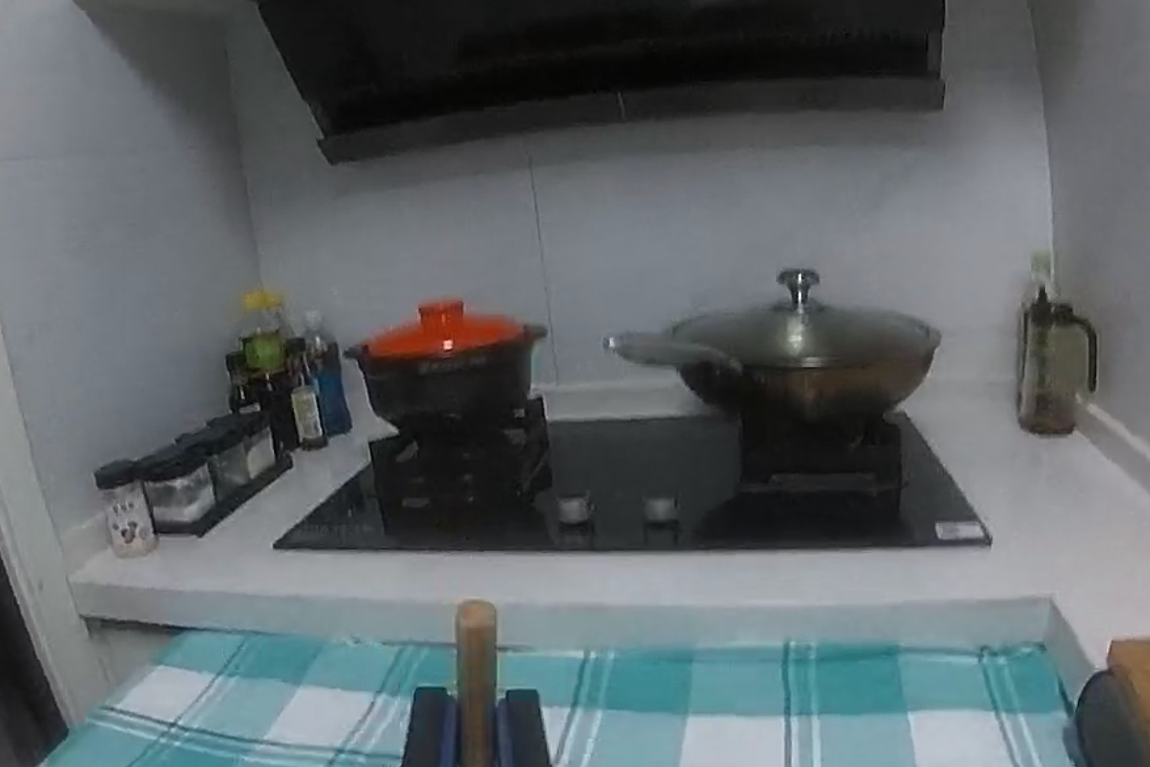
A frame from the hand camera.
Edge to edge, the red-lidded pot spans 19.9cm.
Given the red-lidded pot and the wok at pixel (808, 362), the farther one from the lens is the red-lidded pot.
